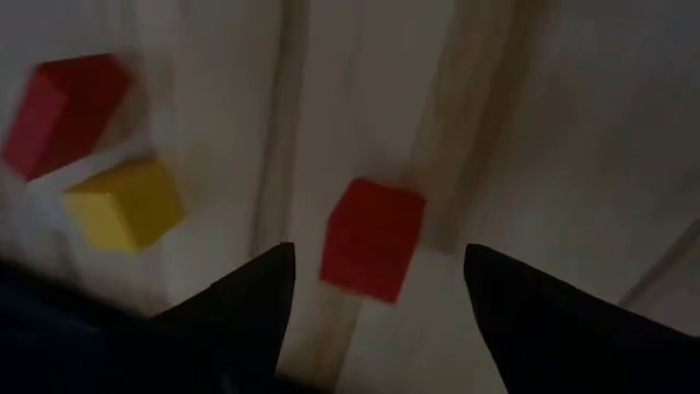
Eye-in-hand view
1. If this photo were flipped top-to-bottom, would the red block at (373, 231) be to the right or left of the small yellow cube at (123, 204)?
right
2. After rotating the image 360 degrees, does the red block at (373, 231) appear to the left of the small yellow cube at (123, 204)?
no
